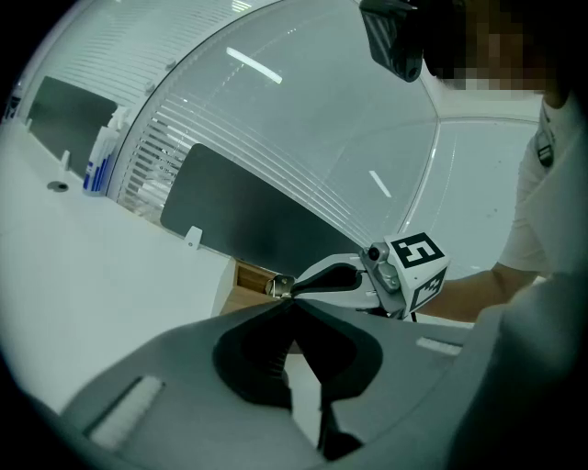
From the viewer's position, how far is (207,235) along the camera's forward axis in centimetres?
37.2

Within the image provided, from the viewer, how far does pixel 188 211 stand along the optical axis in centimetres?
33.2

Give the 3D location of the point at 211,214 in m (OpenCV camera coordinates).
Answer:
(-0.240, -0.057, 0.365)

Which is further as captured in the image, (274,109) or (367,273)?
(274,109)

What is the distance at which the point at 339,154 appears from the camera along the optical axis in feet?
1.879

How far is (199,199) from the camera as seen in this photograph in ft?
1.114

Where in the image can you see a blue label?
(99, 161)

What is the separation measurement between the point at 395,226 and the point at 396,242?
644mm

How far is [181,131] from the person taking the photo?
0.286 m

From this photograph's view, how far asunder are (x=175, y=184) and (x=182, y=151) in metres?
0.107

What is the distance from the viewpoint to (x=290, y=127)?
0.440m

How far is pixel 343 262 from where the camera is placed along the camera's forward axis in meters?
0.185

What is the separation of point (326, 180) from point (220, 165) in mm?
422

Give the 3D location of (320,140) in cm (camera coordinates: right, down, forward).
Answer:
(10.6, -38.9, 51.1)

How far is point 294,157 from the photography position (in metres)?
0.482

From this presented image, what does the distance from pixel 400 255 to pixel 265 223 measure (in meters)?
0.385

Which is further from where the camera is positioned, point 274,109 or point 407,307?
point 274,109
